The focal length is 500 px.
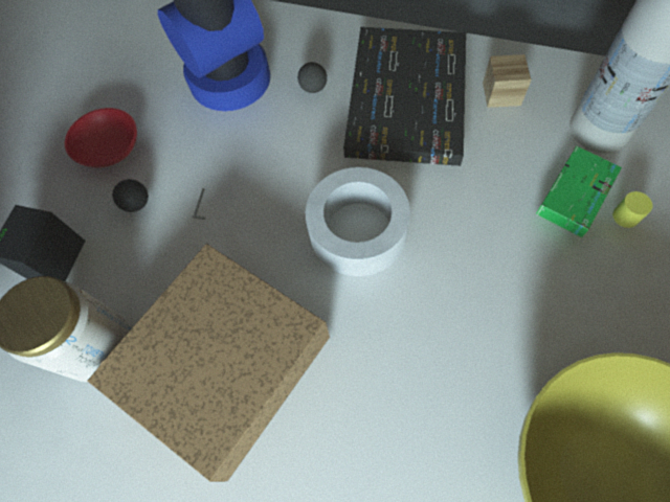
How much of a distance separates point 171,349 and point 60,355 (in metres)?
0.092

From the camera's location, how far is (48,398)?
53.9 centimetres

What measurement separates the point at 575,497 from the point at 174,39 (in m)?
0.662

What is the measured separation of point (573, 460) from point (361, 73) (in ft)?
1.696

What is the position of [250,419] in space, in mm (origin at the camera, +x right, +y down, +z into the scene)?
(-76, 153, 457)

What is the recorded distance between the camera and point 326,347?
54.2 centimetres

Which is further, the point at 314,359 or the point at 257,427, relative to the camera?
the point at 314,359

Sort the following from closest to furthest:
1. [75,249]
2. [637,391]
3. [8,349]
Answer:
[8,349], [637,391], [75,249]

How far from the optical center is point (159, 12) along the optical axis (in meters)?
0.592

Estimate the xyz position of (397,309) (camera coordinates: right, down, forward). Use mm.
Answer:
(69, 64, 554)

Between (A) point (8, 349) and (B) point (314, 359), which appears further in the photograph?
(B) point (314, 359)

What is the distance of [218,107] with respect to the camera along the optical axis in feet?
2.212

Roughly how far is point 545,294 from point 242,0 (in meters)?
0.485

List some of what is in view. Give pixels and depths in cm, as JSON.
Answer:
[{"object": "block", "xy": [506, 81], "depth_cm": 61.7}, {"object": "ball", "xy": [130, 196], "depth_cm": 59.6}, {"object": "box", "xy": [579, 191], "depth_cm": 57.6}]

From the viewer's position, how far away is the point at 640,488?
46.1cm

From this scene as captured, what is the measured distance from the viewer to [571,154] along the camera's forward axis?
0.610 meters

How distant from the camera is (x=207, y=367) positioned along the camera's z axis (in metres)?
0.480

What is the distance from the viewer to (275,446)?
0.504 metres
